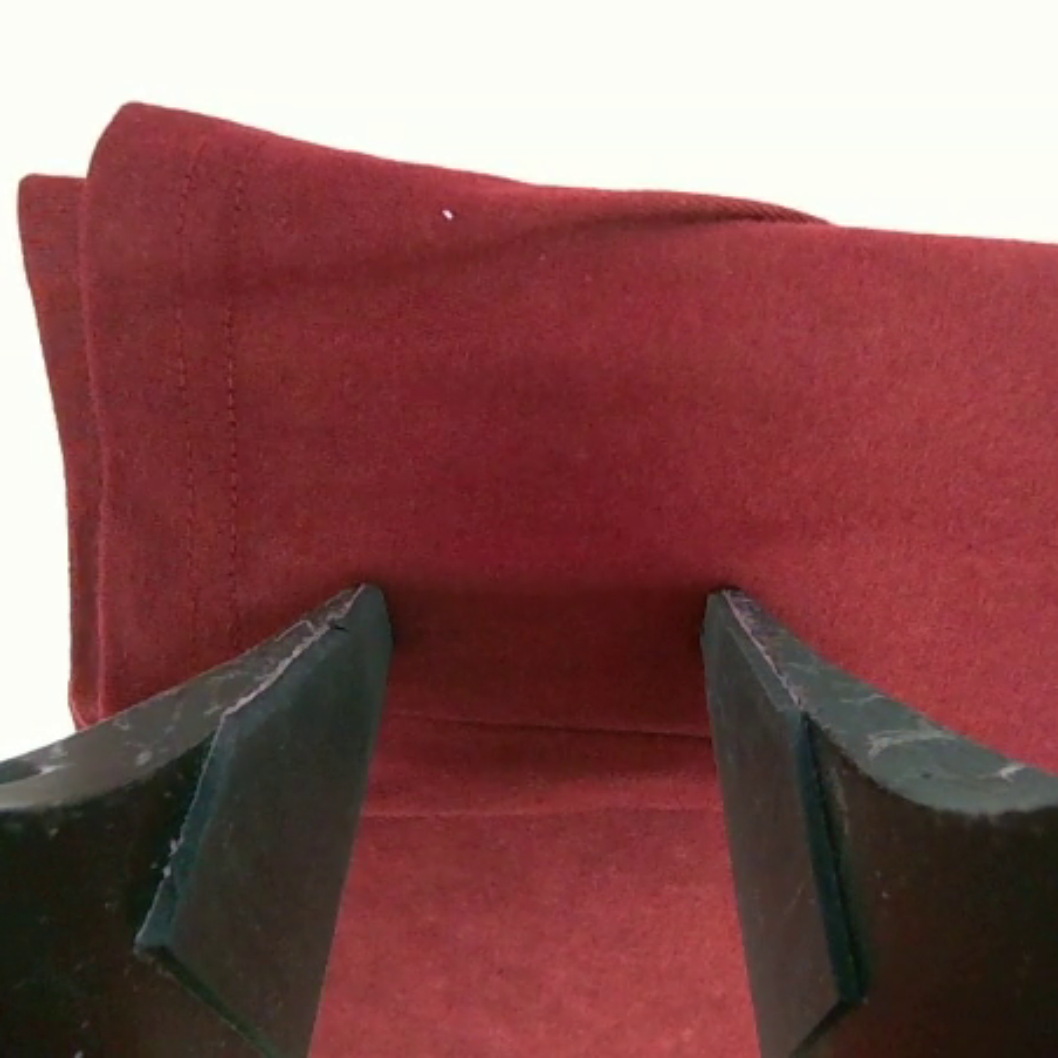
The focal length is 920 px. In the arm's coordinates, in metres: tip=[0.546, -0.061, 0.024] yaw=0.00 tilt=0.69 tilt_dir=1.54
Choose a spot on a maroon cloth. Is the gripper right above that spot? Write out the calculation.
Maroon cloth: pixel (1026, 478)
Spot straight below the gripper: (541, 608)
Gap right in the image: about 0.076 m
Gap up in the image: about 0.022 m
Image right, in the arm's axes = (cos(yaw), sin(yaw)) = (cos(0.00), sin(0.00)) = (1.000, 0.000)
Image up, in the arm's axes = (-sin(yaw), cos(yaw)) = (0.000, 1.000)
Move = gap right * image right + gap up * image up = 0.076 * (1.000, 0.000) + 0.022 * (0.000, 1.000) = (0.076, 0.022) m
Goal = tip + move = (0.546, -0.061) + (0.076, 0.022) = (0.622, -0.039) m
Length of the move = sqrt(0.076^2 + 0.022^2) = 0.079 m
Lined up (within 0.02 m)? 0.079 >= 0.02, so no
